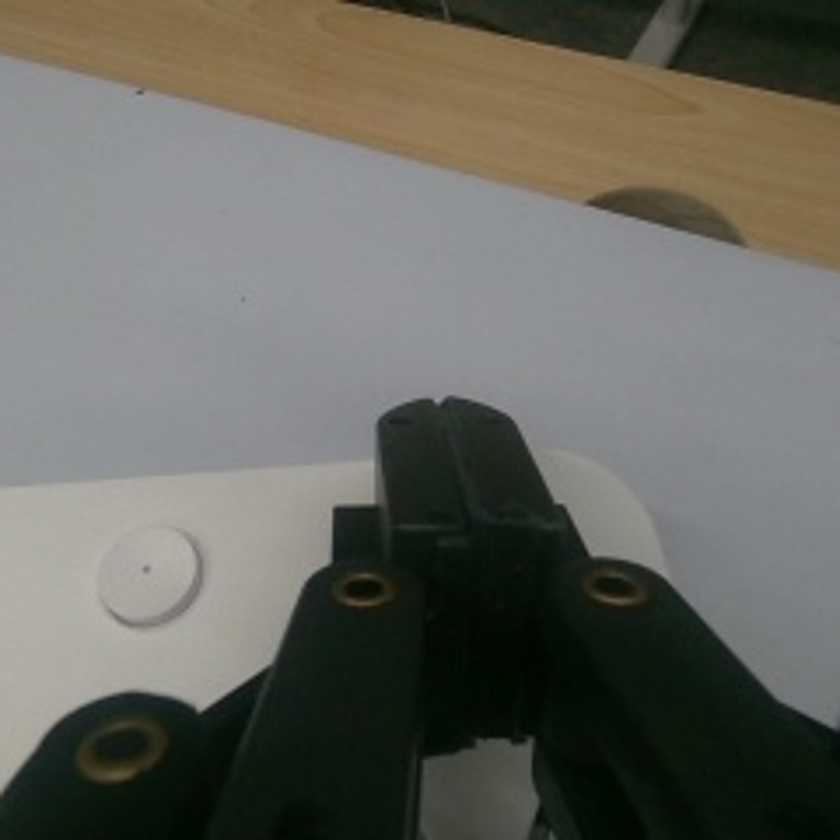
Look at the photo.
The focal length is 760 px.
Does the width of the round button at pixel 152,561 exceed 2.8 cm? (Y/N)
N
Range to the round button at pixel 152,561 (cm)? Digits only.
10.9
